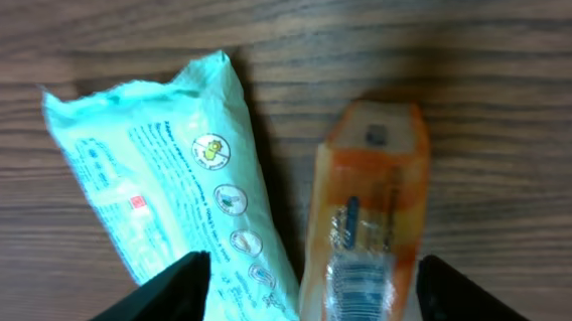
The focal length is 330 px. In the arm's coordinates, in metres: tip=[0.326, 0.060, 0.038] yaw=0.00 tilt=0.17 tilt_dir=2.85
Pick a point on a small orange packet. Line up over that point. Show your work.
Small orange packet: pixel (366, 222)
Spot straight below the gripper: (314, 270)
Error right in the picture ≈ 0.013 m
Error up in the picture ≈ 0.023 m
Picture right, in the arm's axes = (cos(yaw), sin(yaw)) = (cos(0.00), sin(0.00)) = (1.000, 0.000)
Picture up, in the arm's axes = (-sin(yaw), cos(yaw)) = (0.000, 1.000)
Move = error right * picture right + error up * picture up = 0.013 * (1.000, 0.000) + 0.023 * (0.000, 1.000) = (0.013, 0.023) m
Target = tip + move = (0.326, 0.060) + (0.013, 0.023) = (0.339, 0.083) m
Distance to move = sqrt(0.013^2 + 0.023^2) = 0.026 m
Lined up to begin with (within 0.02 m)? 0.026 >= 0.02, so no
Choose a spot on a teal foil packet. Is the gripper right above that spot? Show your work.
Teal foil packet: pixel (153, 138)
Spot straight below the gripper: (314, 270)
Error right in the picture ≈ -0.059 m
Error up in the picture ≈ 0.031 m
Picture right, in the arm's axes = (cos(yaw), sin(yaw)) = (cos(0.00), sin(0.00)) = (1.000, 0.000)
Picture up, in the arm's axes = (-sin(yaw), cos(yaw)) = (0.000, 1.000)
Move = error right * picture right + error up * picture up = -0.059 * (1.000, 0.000) + 0.031 * (0.000, 1.000) = (-0.059, 0.031) m
Target = tip + move = (0.326, 0.060) + (-0.059, 0.031) = (0.267, 0.091) m
Distance to move = sqrt((-0.059)^2 + 0.031^2) = 0.067 m
Lined up (within 0.02 m)? 0.067 >= 0.02, so no
